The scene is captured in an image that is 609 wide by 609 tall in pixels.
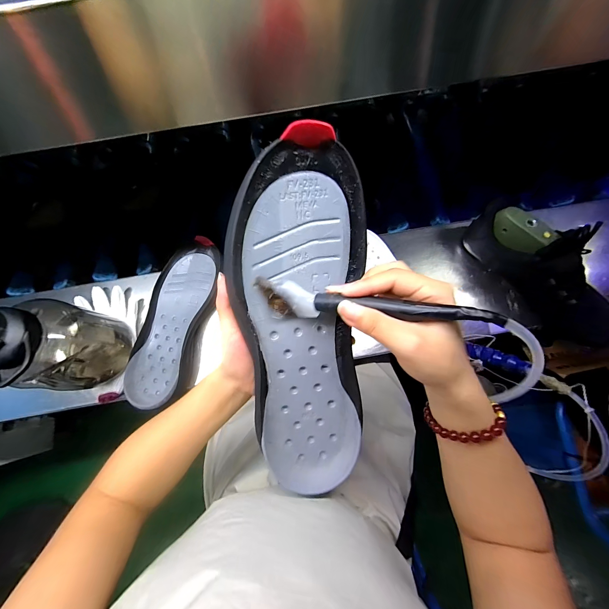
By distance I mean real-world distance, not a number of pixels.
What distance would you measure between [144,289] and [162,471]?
39.5 centimetres

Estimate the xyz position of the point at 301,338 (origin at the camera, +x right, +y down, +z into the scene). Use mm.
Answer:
(-3, 32, 258)

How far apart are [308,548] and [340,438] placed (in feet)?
0.309

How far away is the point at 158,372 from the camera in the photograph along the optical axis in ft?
1.615

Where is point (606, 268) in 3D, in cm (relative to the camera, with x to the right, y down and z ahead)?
(56.1, -6.7, 51.5)

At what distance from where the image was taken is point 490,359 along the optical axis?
41.4 cm

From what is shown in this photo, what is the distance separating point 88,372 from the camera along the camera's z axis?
1.659 ft

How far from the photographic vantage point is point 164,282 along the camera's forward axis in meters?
0.535

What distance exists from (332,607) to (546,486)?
132.7 centimetres

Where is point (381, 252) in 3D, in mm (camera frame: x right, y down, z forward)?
(145, -99, 524)

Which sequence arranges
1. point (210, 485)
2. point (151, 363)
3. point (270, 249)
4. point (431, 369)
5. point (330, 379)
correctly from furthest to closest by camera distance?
1. point (151, 363)
2. point (210, 485)
3. point (330, 379)
4. point (270, 249)
5. point (431, 369)

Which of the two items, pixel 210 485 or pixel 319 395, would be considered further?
pixel 210 485

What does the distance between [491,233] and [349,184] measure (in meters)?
0.389

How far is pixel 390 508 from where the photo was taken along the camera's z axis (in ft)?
1.133

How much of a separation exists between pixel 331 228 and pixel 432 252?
39.0 centimetres

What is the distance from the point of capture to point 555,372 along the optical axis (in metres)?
0.554

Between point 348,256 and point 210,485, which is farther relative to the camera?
point 210,485

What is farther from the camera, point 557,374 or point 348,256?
point 557,374

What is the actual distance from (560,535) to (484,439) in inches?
53.01

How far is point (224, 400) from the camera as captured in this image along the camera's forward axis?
0.277 m

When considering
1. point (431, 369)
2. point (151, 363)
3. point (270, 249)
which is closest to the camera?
point (431, 369)

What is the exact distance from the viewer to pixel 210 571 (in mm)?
177

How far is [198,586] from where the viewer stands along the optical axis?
0.170 m
